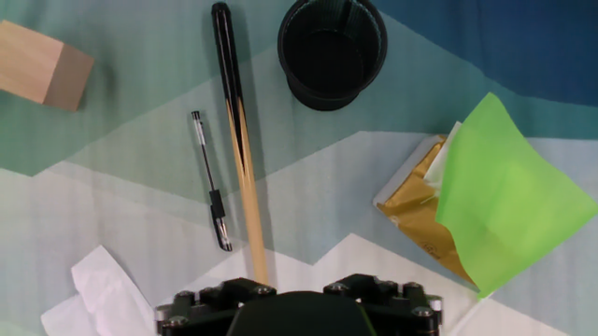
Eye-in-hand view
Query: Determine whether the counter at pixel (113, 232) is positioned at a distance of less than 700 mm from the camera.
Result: Yep.
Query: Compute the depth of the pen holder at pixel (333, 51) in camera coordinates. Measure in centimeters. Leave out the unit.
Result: 44.0
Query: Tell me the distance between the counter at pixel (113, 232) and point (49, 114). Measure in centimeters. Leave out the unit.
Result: 14.1
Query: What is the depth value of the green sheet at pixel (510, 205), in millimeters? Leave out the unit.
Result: 391
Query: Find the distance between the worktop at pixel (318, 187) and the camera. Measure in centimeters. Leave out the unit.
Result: 44.6
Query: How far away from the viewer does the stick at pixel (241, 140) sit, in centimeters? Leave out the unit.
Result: 43.2
